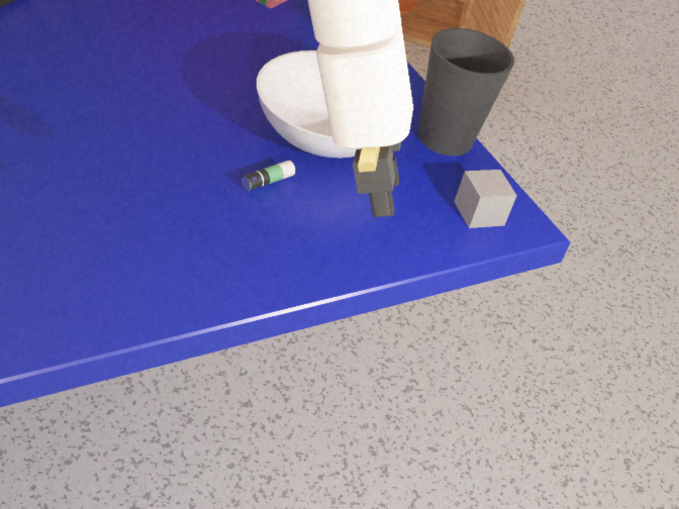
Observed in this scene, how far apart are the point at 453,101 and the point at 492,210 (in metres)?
0.114

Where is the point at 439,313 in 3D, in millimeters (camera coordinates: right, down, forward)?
(193, 115, 1870)

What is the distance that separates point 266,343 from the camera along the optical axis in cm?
173.2

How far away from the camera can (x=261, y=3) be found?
1101mm

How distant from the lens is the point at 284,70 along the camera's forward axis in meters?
0.943

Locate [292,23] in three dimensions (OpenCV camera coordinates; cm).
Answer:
(-5.3, -25.8, 108.2)

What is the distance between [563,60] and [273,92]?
194.0 cm

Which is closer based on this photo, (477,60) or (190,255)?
(190,255)

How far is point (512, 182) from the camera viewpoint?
0.942 m

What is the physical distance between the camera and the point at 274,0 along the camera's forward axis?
109.3 cm

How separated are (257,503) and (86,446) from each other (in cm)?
28.0

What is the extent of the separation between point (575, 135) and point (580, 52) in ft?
1.453

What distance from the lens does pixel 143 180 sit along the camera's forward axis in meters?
0.841

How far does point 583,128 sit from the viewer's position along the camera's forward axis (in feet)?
8.070

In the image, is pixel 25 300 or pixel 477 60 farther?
pixel 477 60

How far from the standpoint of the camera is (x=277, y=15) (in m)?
1.089

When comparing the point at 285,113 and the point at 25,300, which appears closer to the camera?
the point at 25,300
